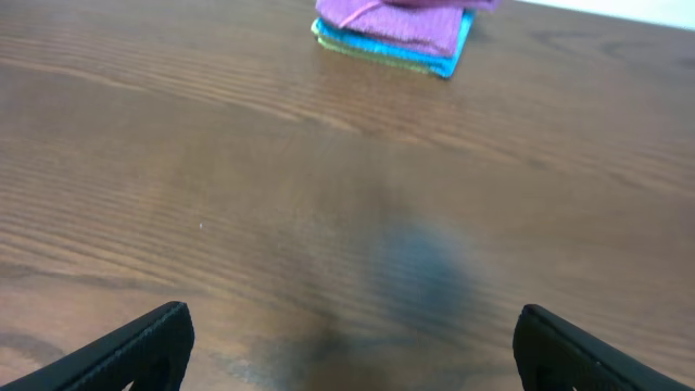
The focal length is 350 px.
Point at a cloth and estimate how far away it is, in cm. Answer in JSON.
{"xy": [418, 28], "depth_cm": 35.6}
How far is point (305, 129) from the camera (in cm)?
33.8
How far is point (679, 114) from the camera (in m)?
0.400
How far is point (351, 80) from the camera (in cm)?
38.7
